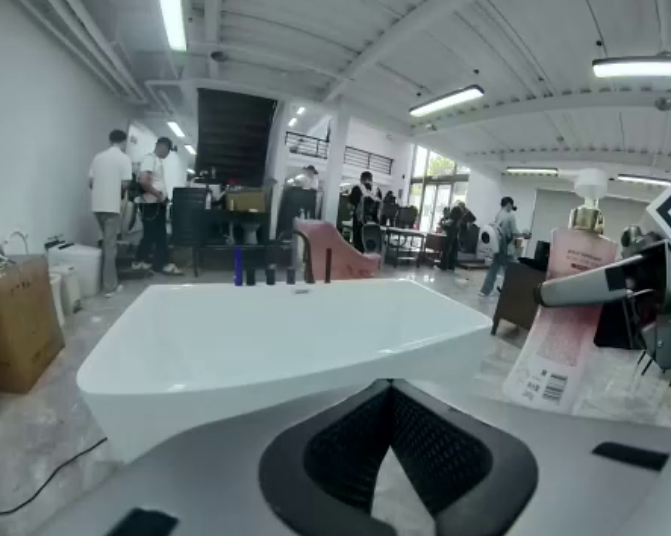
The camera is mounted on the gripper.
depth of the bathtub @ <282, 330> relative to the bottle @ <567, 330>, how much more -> about 104 cm
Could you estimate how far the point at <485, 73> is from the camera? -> about 179 cm
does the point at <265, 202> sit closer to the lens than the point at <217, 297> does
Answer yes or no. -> no
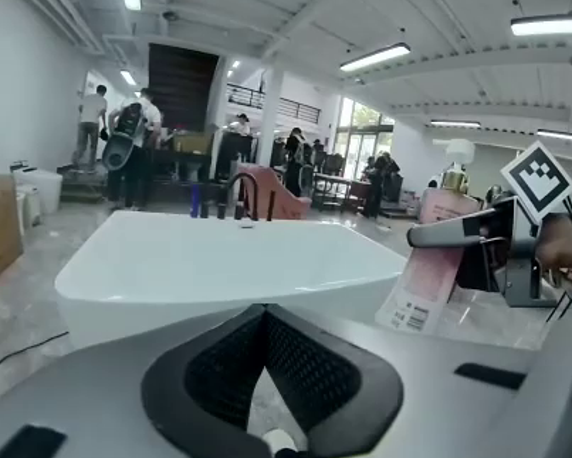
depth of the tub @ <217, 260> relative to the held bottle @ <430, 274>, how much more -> about 96 cm
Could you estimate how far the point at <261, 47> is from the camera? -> about 288 cm
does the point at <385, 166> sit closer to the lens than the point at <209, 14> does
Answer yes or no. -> no
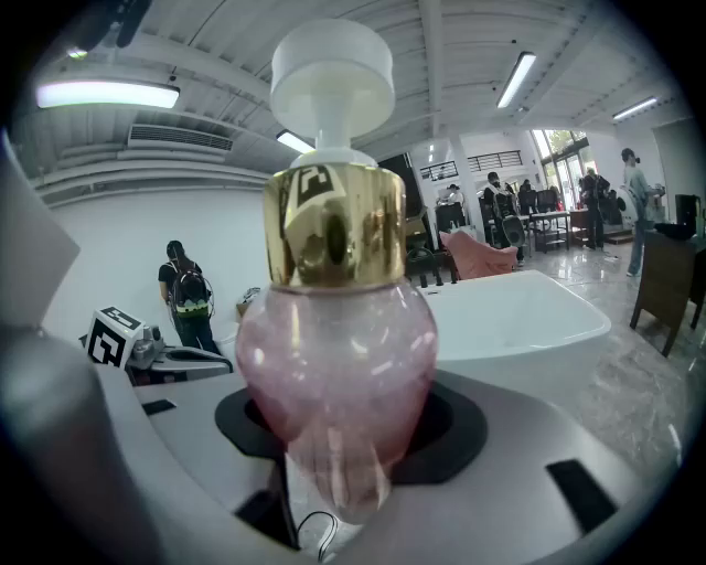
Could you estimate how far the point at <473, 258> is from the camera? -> about 143 cm
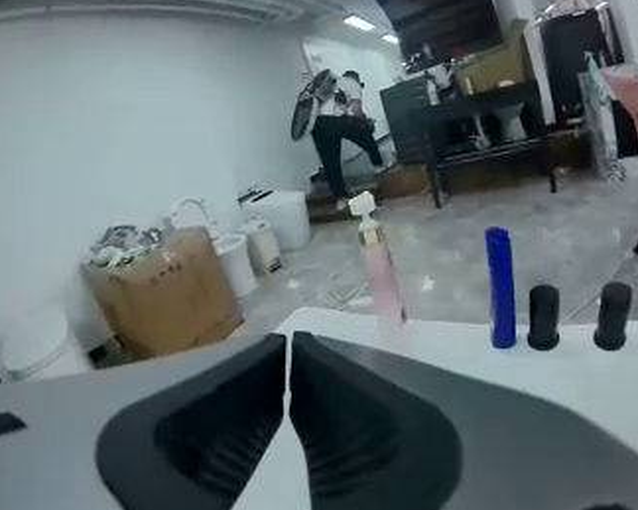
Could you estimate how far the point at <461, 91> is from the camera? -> about 230 cm
